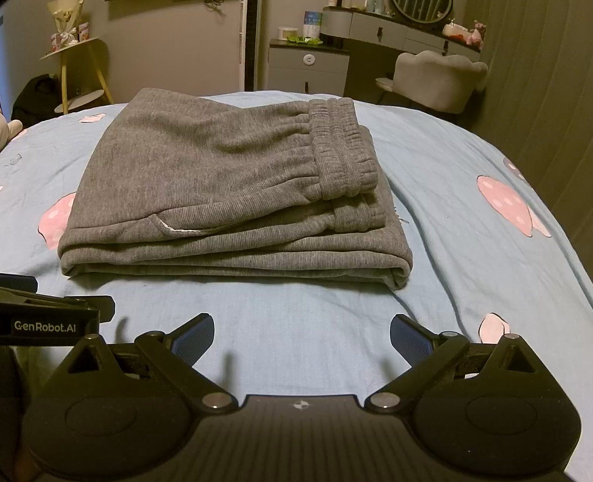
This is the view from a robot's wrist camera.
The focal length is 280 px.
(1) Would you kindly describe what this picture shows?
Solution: An open black gripper is in front of a folded grey garment with an elastic waistband on a light blue bed cover with pink patterns, with a chair and a dressing table in the background.
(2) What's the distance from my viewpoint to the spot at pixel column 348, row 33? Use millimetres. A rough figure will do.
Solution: 1118 millimetres or so.
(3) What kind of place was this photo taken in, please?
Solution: It was taken in a bedroom, looking across a bed towards a dressing area.
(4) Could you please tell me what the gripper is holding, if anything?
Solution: Nothing; its jaws are open.
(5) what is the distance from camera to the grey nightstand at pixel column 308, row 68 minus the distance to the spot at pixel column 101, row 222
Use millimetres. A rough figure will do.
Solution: The grey nightstand at pixel column 308, row 68 is farther by 1047 millimetres.
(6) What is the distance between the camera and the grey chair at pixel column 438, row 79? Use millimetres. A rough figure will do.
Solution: Maybe 1032 millimetres.
